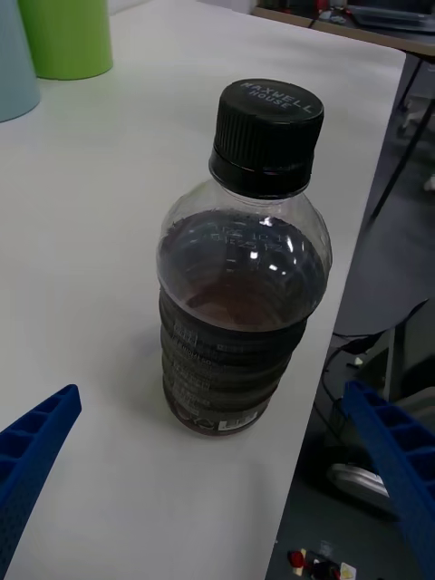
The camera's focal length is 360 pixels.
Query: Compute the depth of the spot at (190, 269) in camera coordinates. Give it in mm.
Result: About 121 mm.
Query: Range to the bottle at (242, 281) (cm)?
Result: About 12 cm.
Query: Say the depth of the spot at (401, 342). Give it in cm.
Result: About 55 cm.
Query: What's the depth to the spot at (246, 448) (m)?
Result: About 0.21 m.
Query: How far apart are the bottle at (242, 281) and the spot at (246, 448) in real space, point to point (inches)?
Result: About 5 in.
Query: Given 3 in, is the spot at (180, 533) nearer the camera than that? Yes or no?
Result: No.
